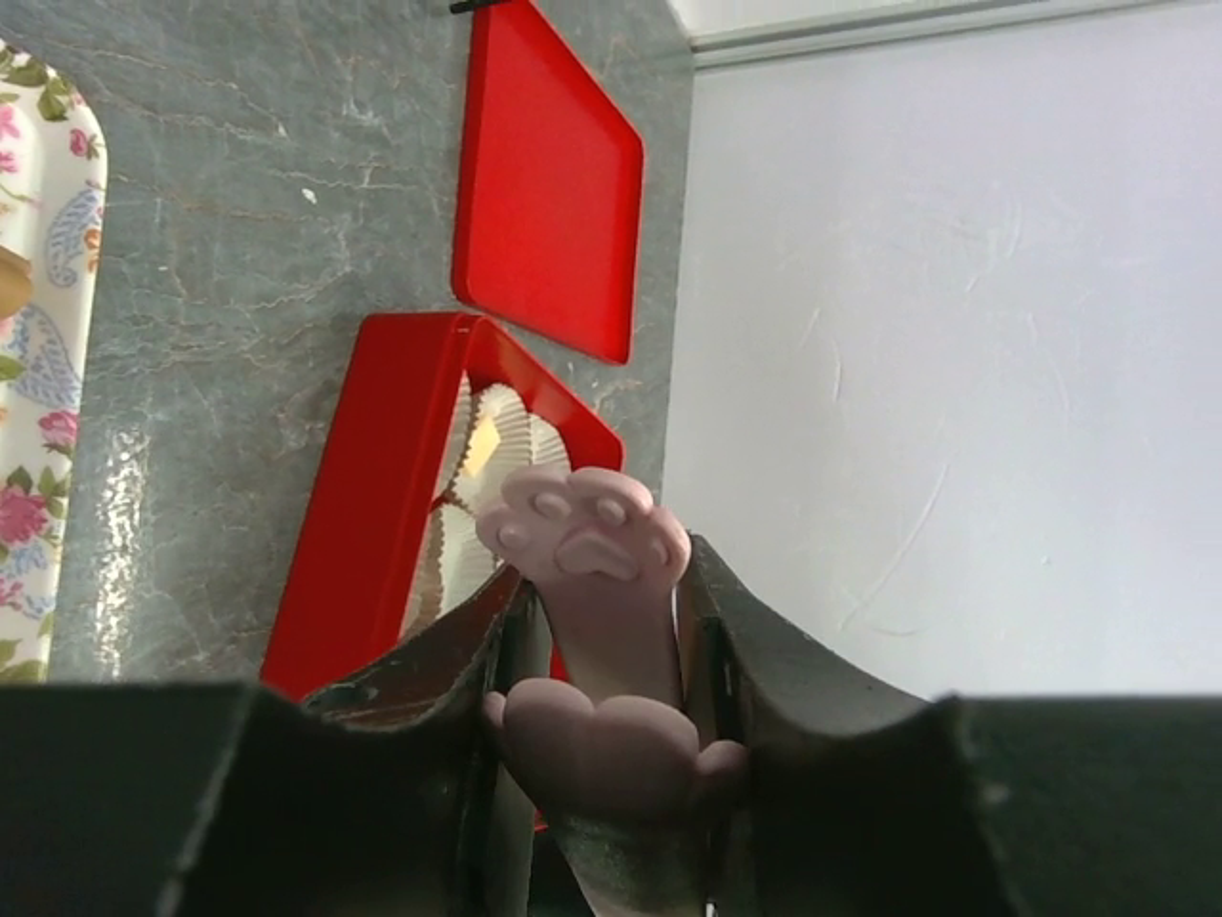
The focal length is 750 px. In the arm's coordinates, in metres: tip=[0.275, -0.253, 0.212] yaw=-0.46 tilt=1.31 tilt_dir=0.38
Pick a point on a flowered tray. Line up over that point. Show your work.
Flowered tray: pixel (52, 153)
Where the gripper would land: (27, 506)
Error right in the image: about 0.014 m
Error up in the image: about 0.107 m
Image right, in the arm's axes = (cos(yaw), sin(yaw)) = (cos(-0.46), sin(-0.46)) = (0.896, -0.444)
Image up, in the arm's axes = (-sin(yaw), cos(yaw)) = (0.444, 0.896)
Move = error right * image right + error up * image up = 0.014 * (0.896, -0.444) + 0.107 * (0.444, 0.896) = (0.060, 0.090) m
Goal = tip + move = (0.275, -0.253) + (0.060, 0.090) = (0.335, -0.163) m
Length of the move = sqrt(0.060^2 + 0.090^2) = 0.108 m
Lined up to begin with (within 0.02 m)? 0.108 >= 0.02, so no
